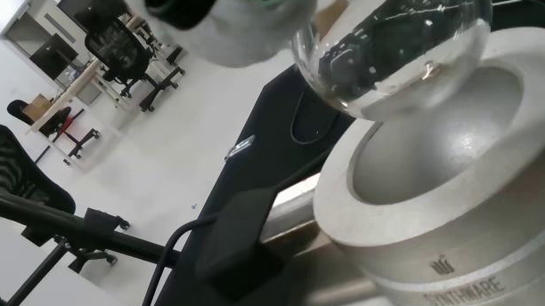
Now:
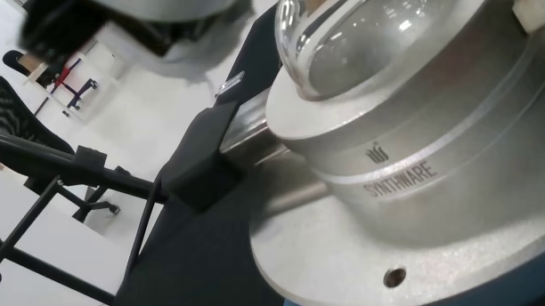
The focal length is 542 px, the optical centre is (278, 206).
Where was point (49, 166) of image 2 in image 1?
[56, 227]
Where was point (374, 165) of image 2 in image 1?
[437, 277]
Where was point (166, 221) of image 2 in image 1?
[173, 284]
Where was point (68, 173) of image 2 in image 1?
[75, 235]
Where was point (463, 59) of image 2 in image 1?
[539, 178]
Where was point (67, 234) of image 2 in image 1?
[63, 286]
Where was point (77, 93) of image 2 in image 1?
[78, 143]
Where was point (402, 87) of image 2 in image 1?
[476, 204]
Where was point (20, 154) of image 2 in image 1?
[30, 215]
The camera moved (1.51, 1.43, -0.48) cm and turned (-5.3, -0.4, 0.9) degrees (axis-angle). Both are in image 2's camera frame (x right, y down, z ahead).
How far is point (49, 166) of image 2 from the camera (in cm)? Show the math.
Same point in image 1: (56, 227)
Lens distortion: small
Corrected for the turn = (56, 227) rotated by (5.3, 0.4, -0.9) degrees = (60, 180)
Parallax in y = 180 - 166 = 14 px
Pixels from centre = 180 - 206 = -26 px
Depth = (focal length · move down - pixels from centre · move ahead) / parallax = (542 · 1.43 - (-26) · (-0.48)) / 14 = (775.06 - 12.48) / 14 = 762.58 / 14 = 54.5 cm
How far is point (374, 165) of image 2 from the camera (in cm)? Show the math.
Same point in image 1: (437, 277)
Lens distortion: small
Corrected for the turn = (437, 277) rotated by (5.3, 0.4, -0.9) degrees = (441, 224)
Parallax in x = 441 - 374 = 67 px
Pixels from centre = 441 - 278 = 163 px
Depth = (focal length · move right - pixels from centre · move ahead) / parallax = (542 · 1.51 - 163 · (-0.48)) / 67 = (818.42 - (-78.24)) / 67 = 896.66 / 67 = 13.4 cm
